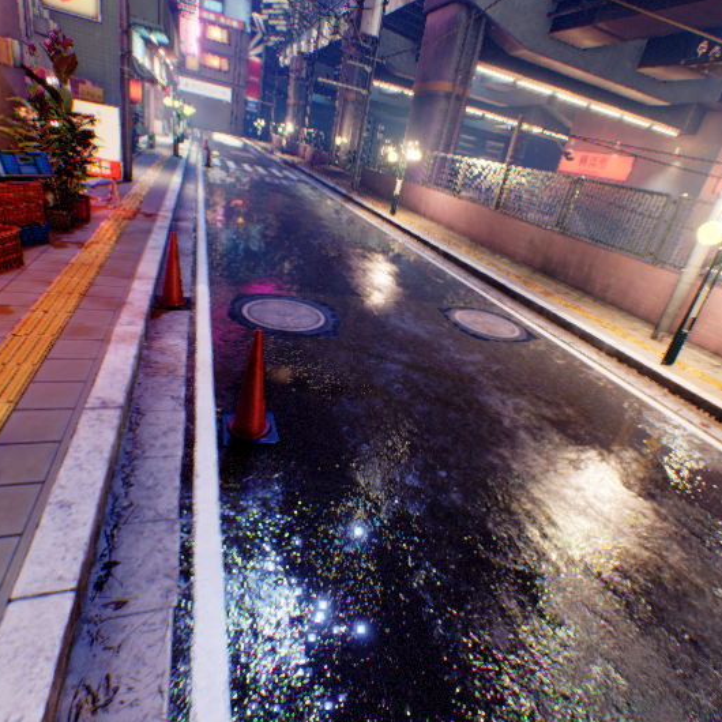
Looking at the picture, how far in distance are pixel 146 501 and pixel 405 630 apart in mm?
1633

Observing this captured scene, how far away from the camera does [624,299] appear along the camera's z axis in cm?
825

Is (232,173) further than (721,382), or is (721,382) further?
(232,173)

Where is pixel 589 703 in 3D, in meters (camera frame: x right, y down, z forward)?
(1.08, 1.61, 2.09)

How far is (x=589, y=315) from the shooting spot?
304 inches

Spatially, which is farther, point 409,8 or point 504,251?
point 409,8

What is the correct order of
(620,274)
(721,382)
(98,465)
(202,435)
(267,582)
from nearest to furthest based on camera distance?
(267,582), (98,465), (202,435), (721,382), (620,274)

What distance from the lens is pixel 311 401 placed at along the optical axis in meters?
3.98

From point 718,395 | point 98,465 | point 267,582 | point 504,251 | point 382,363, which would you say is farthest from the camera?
point 504,251

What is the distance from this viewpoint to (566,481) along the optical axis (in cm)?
357

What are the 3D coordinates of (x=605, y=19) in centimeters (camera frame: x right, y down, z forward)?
(900, -1255, 1496)

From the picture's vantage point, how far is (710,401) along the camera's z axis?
16.8ft

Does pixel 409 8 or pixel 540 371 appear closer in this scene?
pixel 540 371

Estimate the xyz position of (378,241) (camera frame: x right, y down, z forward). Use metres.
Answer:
(0.47, -3.15, 11.29)

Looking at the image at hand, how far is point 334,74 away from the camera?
46.9m

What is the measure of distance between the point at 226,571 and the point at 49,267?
14.7 ft

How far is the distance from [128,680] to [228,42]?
6707cm

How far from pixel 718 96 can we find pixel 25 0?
97.9 feet

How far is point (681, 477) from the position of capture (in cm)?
392

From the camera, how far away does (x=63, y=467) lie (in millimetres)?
2550

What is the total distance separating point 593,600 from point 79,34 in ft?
66.6

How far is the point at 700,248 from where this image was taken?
6.32m

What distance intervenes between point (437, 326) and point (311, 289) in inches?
80.6
